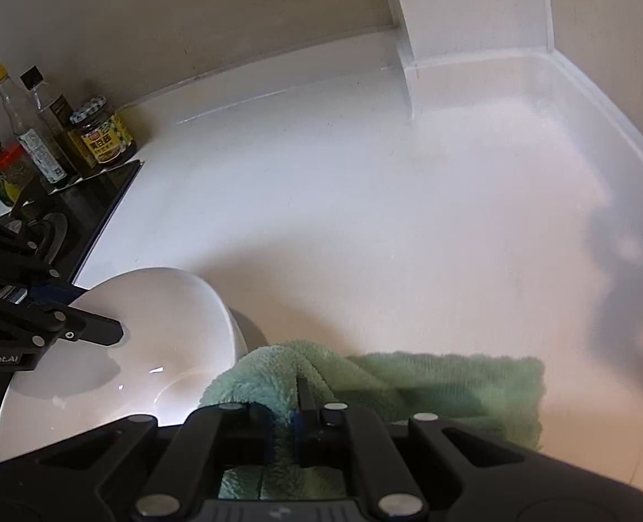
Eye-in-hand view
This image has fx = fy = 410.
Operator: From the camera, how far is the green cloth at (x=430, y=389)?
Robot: 20.8 cm.
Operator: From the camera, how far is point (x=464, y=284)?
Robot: 25.0 cm.
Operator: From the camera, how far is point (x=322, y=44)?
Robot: 49.2 cm.
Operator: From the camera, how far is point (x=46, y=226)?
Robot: 45.4 cm.
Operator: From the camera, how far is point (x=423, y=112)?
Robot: 39.6 cm.
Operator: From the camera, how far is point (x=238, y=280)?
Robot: 30.8 cm.
